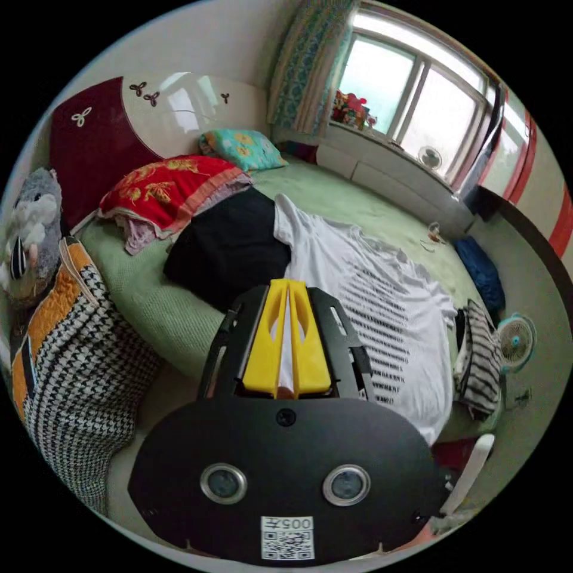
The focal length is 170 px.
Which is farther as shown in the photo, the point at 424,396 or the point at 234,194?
the point at 234,194

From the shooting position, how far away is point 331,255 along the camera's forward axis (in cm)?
59.3

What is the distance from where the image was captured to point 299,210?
0.641 meters

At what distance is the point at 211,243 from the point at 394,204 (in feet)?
6.167

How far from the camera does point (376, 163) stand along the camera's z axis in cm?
133.7

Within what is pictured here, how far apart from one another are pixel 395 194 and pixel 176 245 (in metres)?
2.063

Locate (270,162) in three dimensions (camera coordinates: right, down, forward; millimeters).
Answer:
(-146, -977, 1064)

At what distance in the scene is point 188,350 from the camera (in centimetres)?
35.1

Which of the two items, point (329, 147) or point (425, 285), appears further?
point (329, 147)

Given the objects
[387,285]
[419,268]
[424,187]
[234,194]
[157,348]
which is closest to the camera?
[157,348]

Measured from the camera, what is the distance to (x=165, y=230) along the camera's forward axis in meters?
0.489

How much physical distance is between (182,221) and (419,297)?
1.004 metres

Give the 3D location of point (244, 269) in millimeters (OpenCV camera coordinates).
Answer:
(-117, -54, 423)

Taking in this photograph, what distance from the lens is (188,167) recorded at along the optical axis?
55.7cm

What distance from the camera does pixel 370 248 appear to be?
2.264 ft

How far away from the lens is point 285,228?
0.524 metres

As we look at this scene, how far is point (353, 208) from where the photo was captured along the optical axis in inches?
38.86

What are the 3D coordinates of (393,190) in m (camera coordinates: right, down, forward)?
(1.144, -1.104, 1.445)

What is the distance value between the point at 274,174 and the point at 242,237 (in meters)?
0.904

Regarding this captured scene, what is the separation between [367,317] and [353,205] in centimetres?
87.1

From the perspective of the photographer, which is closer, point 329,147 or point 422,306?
point 422,306

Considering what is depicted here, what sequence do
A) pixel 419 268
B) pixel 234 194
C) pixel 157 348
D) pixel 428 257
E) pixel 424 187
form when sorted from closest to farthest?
pixel 157 348 → pixel 234 194 → pixel 419 268 → pixel 428 257 → pixel 424 187

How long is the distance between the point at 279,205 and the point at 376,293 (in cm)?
48.6
